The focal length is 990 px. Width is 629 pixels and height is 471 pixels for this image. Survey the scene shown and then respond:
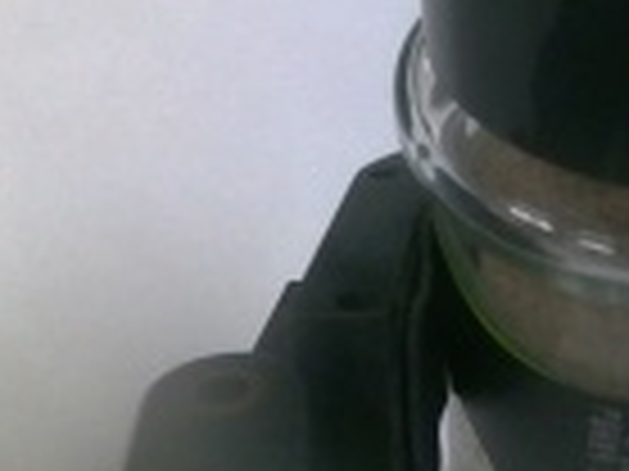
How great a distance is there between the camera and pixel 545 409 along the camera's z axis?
6.8 centimetres

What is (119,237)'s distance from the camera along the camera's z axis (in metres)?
0.180

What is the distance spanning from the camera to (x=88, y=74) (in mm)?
214

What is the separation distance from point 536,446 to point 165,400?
26 millimetres

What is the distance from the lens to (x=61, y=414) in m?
0.155

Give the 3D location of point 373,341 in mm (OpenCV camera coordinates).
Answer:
(4, 7, 71)

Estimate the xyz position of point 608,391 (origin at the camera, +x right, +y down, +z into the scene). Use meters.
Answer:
(0.019, 0.010, 0.063)

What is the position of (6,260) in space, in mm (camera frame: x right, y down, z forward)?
(-49, 4, 179)

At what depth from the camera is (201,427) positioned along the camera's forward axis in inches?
2.60

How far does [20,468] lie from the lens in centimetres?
15.0

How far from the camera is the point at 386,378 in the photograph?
0.235 ft

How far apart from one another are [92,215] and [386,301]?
12.0cm

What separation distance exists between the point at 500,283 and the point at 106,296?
0.117 m

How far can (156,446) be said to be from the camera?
6.5 centimetres

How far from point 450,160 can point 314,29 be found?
0.162m

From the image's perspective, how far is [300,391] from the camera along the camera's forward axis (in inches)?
2.71
